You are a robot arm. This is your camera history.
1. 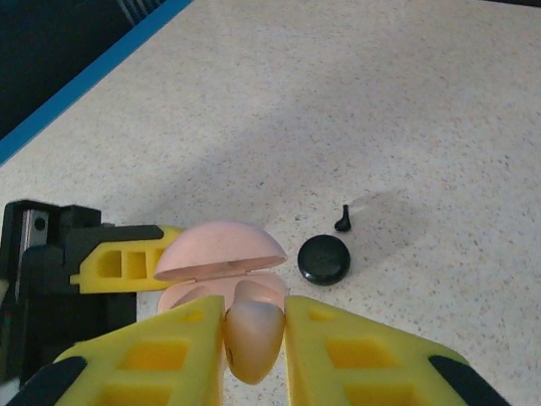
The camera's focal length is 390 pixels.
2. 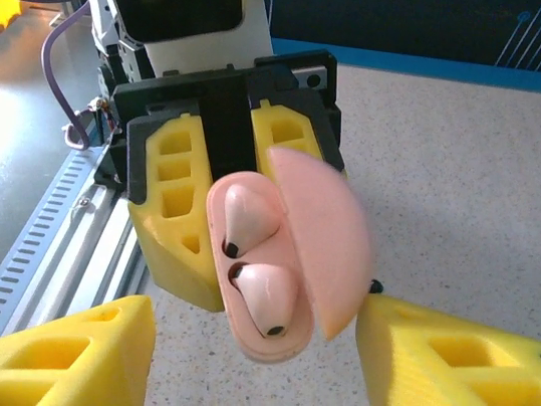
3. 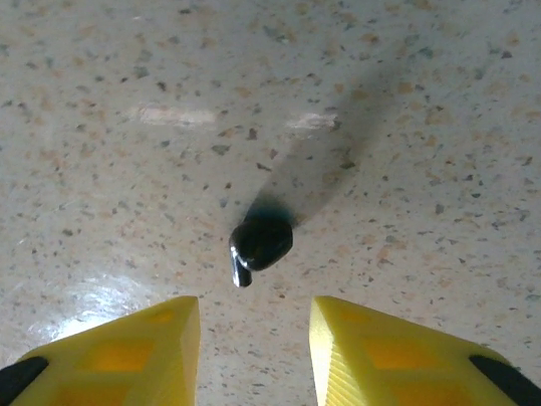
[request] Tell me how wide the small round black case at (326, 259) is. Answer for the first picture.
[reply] My estimate is 4.8 centimeters.
